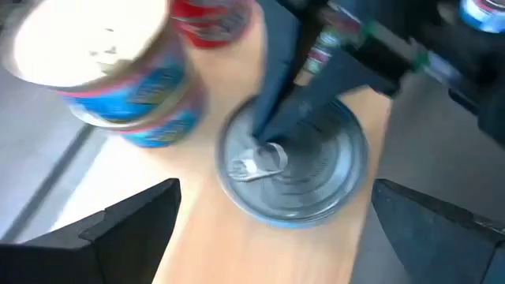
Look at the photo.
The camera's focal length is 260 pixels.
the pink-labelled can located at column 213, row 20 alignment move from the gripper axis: left 2 inches, up 3 inches
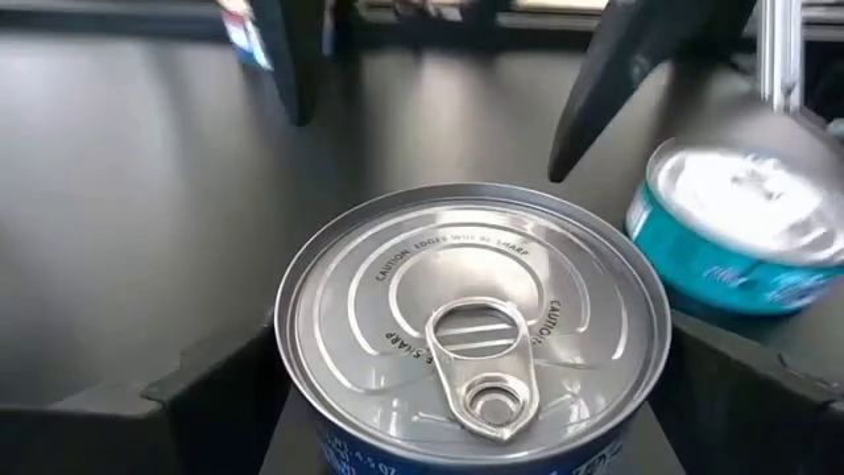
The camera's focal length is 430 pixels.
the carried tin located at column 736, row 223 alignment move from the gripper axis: right 4 inches, up 0 inches
